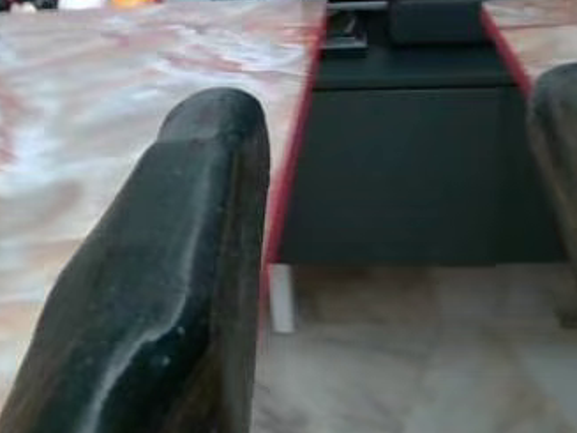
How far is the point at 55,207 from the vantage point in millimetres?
381

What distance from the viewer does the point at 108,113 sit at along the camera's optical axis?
20.01 inches

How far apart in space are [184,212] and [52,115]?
0.480m

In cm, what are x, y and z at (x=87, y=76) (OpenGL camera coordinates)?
(-16.8, 11.7, -59.9)

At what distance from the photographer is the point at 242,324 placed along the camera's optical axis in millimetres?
69

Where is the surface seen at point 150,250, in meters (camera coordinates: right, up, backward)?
(-0.012, -0.003, -0.063)

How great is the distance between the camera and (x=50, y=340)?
6.4 cm

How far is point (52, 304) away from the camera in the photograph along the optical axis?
64mm

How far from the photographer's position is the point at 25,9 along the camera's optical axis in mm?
1418

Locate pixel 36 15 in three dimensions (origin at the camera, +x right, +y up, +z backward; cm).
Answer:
(-30.3, 24.2, -85.2)

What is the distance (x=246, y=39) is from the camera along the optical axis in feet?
2.234

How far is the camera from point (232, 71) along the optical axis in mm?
588

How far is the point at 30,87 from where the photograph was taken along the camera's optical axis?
583 millimetres
